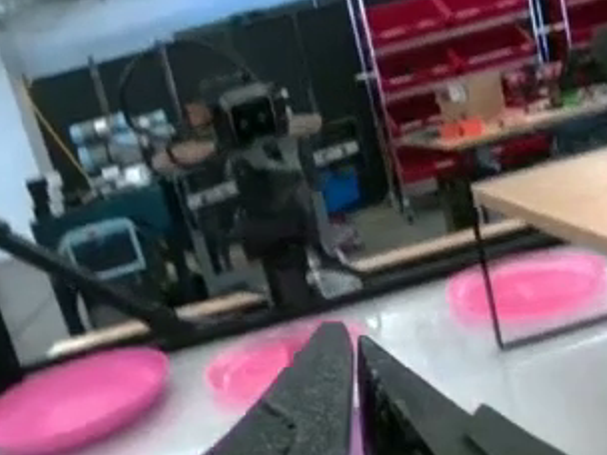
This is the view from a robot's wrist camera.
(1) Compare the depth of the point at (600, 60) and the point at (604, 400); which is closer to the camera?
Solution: The point at (604, 400).
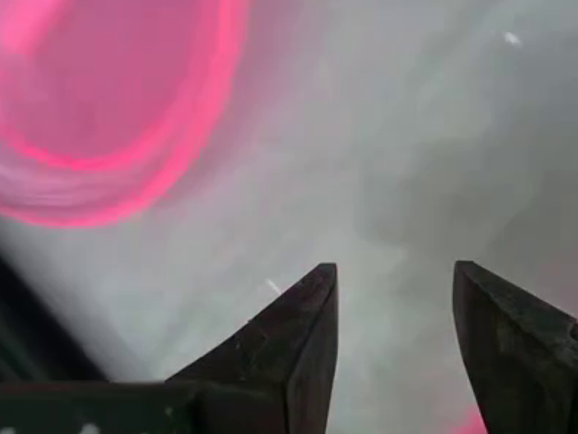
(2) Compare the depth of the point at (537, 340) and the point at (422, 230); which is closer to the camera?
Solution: The point at (537, 340).
